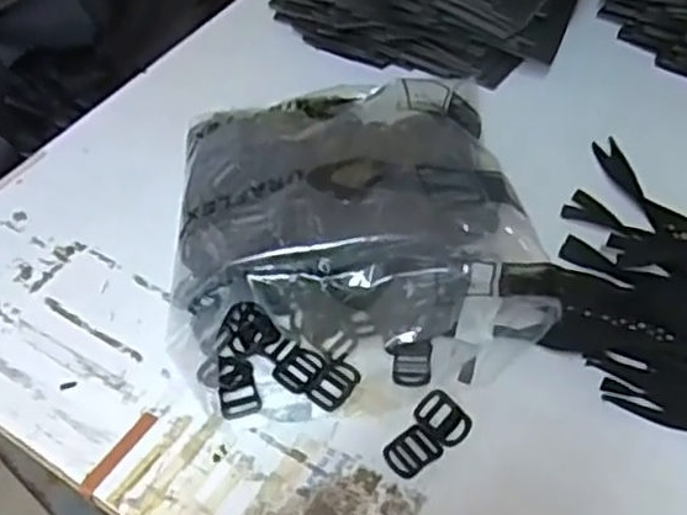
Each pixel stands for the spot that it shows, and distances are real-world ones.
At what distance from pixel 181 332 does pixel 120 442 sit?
0.272 feet

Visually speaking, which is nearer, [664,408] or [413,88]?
[664,408]

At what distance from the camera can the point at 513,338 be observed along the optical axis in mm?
545

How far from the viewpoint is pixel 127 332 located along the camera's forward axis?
0.571 m

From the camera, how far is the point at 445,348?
1.769 ft

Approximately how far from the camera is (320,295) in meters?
0.561

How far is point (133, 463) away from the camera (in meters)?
0.507

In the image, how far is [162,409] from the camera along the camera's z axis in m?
0.532

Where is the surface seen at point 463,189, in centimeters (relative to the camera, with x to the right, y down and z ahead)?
(8.6, -4.9, 56.1)

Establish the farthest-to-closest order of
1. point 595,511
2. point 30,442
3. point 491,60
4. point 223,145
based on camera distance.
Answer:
1. point 491,60
2. point 223,145
3. point 30,442
4. point 595,511

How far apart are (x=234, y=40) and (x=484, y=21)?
0.255 m

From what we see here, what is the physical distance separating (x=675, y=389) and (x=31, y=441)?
42.8cm

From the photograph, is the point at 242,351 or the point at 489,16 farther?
the point at 489,16

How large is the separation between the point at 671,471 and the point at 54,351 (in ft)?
1.391

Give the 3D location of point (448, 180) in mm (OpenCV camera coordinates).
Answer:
(76, -56, 566)

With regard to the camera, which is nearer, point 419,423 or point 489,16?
point 419,423

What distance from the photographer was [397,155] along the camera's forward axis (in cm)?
61.7

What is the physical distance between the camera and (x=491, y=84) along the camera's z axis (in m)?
0.724

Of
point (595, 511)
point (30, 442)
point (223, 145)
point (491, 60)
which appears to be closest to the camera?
point (595, 511)

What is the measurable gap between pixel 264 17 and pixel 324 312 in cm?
37.3

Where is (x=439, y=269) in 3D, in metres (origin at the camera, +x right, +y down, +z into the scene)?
(0.067, 0.008, 0.547)

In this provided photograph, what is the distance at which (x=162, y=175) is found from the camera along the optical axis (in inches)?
26.93

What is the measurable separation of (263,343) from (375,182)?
0.463 ft
